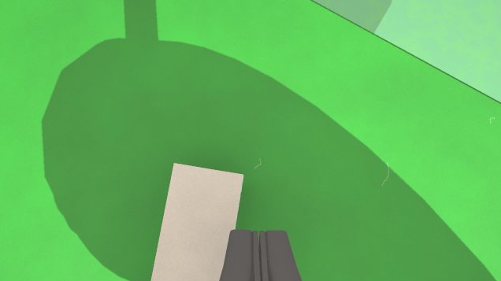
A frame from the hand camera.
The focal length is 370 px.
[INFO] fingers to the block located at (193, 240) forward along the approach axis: 0.7 cm
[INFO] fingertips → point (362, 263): 6.0 cm
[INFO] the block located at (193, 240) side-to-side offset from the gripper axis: Left 2.7 cm
